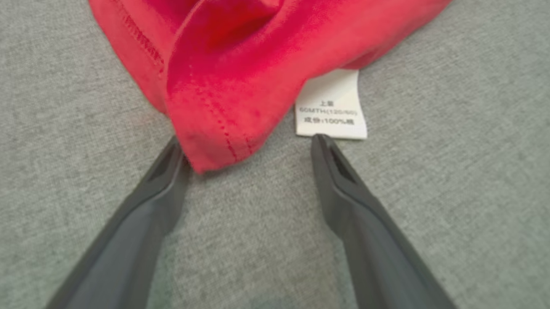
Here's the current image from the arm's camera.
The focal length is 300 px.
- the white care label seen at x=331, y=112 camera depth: 11cm
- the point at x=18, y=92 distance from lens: 9cm
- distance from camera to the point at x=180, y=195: 8cm
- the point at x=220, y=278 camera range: 8cm
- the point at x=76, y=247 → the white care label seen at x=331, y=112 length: 9cm
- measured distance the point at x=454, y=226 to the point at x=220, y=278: 8cm
